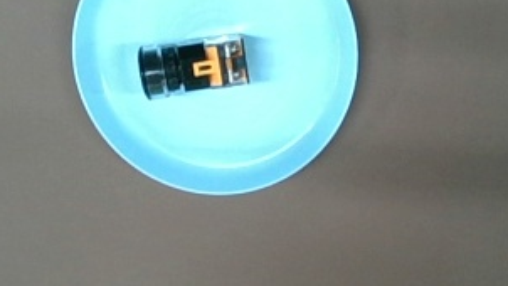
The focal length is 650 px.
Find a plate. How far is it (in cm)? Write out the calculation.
Pixel: (227, 153)
Edges: (73, 52), (359, 52)
Apparent size = 359 - 73 = 286 px
Physical size ≈ 18.6 cm
Depth = focal length · physical size / apparent size = 650 · 18.6 / 286 = 42.3 cm
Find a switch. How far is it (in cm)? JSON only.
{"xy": [195, 68], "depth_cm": 40.3}
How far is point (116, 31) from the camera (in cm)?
43.3
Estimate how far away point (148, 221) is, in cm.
47.7
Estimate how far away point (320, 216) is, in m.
0.468
